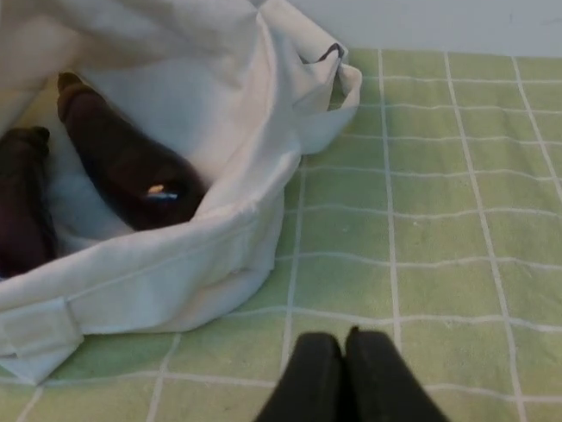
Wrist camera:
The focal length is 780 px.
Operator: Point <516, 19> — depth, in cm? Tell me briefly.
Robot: The distance from the camera to point <516, 19> is 54.0 cm.
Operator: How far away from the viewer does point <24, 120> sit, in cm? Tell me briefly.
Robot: Looking through the camera, point <24, 120> is about 43.4 cm away.
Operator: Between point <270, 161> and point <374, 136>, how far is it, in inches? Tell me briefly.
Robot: The vector from point <374, 136> to point <270, 161> has a length of 5.7 in.
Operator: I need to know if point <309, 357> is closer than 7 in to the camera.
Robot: yes
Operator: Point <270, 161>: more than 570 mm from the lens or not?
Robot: no
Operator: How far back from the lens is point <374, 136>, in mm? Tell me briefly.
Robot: From the viewpoint of this photo, point <374, 136> is 469 mm away.
